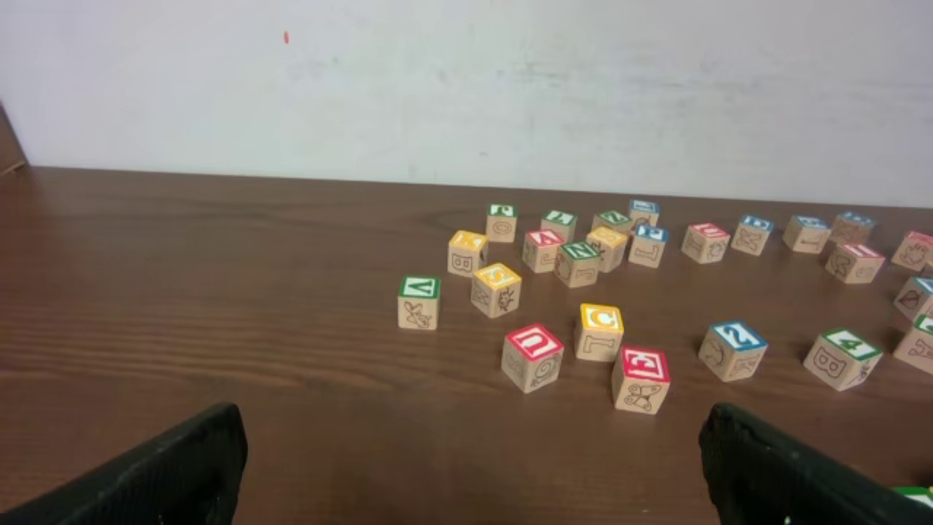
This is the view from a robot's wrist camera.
Which is closest to the gripper fingers — the pale block at 843,358 or the yellow block at 601,318? Reply in plain English.
Weighing the pale block at 843,358 against the yellow block at 601,318, the one closer to the hand is the yellow block.
